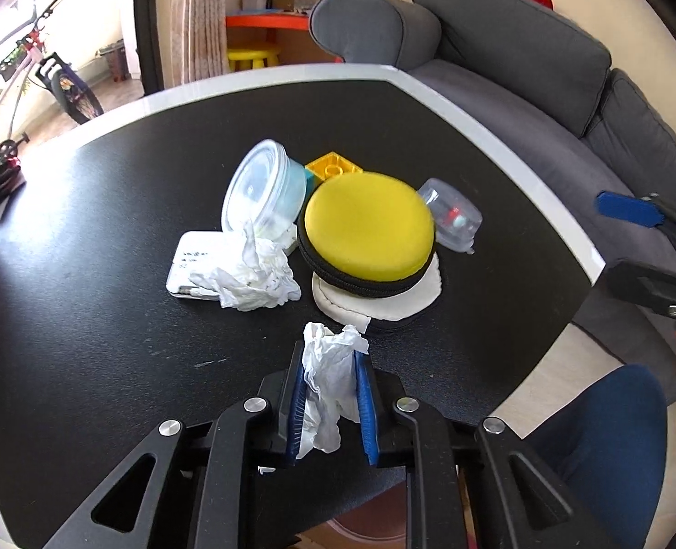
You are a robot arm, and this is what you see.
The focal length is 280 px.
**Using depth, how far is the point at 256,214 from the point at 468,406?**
~0.160 meters.

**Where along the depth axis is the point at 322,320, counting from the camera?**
~0.159 meters.

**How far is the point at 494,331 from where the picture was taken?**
~0.172 meters.

